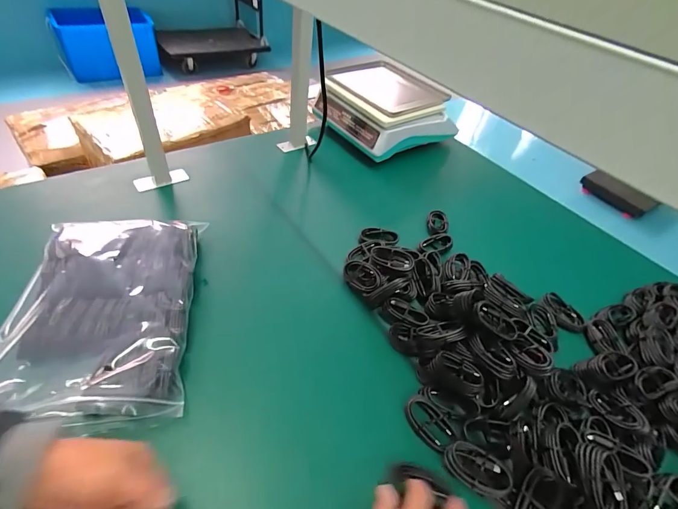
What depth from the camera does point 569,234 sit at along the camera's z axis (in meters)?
0.87

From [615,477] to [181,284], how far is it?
0.59m

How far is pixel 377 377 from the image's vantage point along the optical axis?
1.745 ft

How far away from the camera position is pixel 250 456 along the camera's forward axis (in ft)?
1.65

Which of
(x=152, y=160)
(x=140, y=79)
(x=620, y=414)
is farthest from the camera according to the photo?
(x=152, y=160)

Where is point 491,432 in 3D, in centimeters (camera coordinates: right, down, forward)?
(19.8, 23.1, 45.8)

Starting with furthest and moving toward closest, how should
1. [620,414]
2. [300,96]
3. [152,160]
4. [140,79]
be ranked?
1. [300,96]
2. [152,160]
3. [140,79]
4. [620,414]

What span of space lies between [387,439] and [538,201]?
68.4 cm

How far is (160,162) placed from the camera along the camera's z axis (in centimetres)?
75.6

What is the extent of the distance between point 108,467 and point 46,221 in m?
0.60

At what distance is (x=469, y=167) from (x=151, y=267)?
0.79 metres

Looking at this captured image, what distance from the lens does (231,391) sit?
1.838 feet

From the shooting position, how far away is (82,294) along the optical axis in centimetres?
48.5

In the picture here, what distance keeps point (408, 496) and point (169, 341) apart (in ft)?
1.09

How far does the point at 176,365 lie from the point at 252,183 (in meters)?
0.46

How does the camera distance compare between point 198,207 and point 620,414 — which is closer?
point 620,414

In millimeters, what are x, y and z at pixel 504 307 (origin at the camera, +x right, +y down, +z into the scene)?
(261, 84, 557)

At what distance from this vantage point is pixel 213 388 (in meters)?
0.56

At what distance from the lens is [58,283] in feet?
1.64

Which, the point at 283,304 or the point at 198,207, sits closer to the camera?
the point at 283,304

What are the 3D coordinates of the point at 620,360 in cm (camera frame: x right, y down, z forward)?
(41.8, 15.8, 52.5)

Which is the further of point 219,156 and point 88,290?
point 219,156

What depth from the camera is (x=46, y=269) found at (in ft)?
1.68
